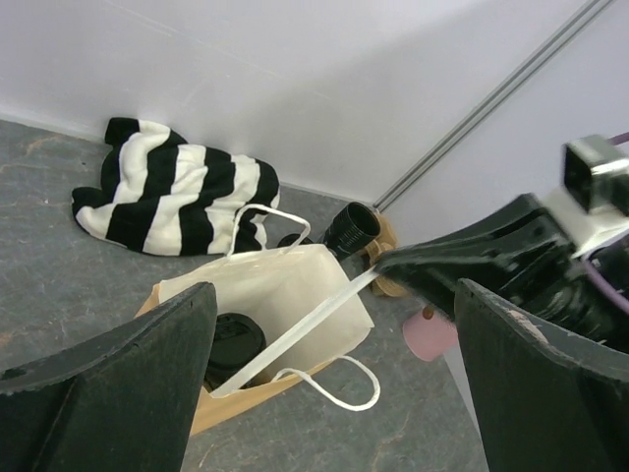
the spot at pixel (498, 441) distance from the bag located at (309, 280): 43.1cm
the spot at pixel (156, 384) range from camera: 10.2cm
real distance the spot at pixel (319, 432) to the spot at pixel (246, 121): 59.5cm
